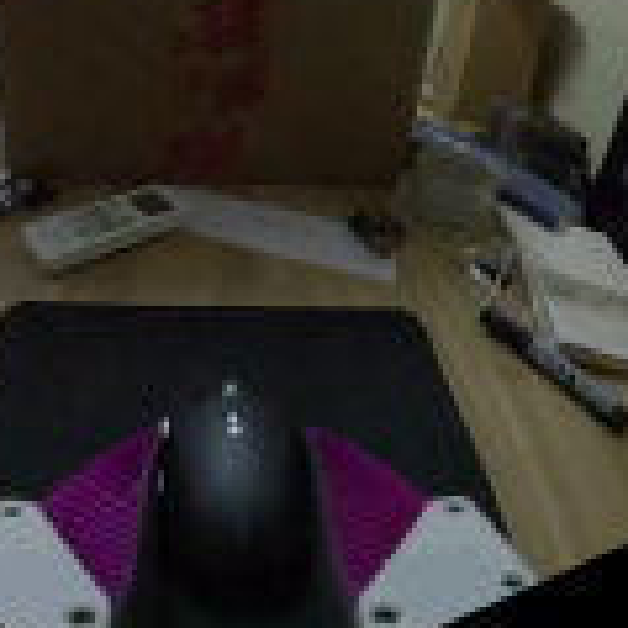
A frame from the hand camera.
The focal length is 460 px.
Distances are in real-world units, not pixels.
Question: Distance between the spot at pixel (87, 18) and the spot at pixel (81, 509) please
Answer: 14.4 inches.

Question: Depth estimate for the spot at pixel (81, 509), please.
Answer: 3.8 inches.

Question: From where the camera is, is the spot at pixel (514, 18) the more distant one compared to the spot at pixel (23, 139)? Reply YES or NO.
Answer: YES.

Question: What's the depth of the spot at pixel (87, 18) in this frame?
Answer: 11.2 inches.

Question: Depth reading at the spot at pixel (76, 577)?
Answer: 2.8 inches.

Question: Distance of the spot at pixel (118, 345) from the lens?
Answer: 9.3 inches.

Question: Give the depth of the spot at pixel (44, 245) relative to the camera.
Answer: 10.9 inches.

